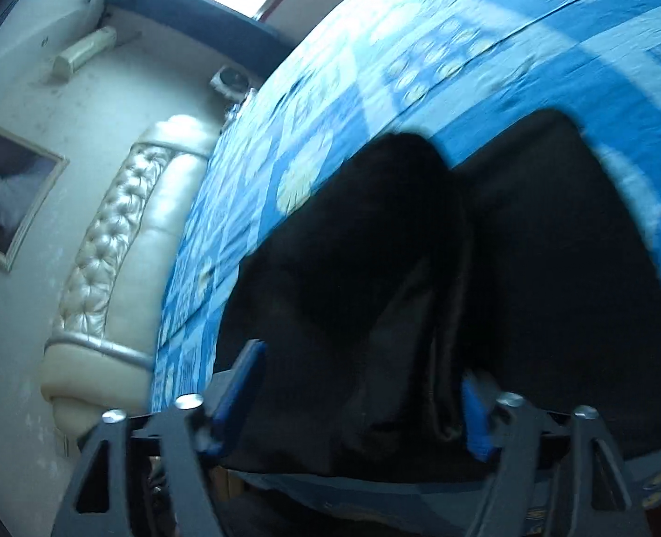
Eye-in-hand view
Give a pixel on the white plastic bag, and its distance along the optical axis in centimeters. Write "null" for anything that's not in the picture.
null

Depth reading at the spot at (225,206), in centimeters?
~73.1 cm

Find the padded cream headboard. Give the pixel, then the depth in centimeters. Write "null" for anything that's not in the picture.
(114,261), 106.3 cm

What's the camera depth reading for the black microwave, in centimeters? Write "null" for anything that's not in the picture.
null

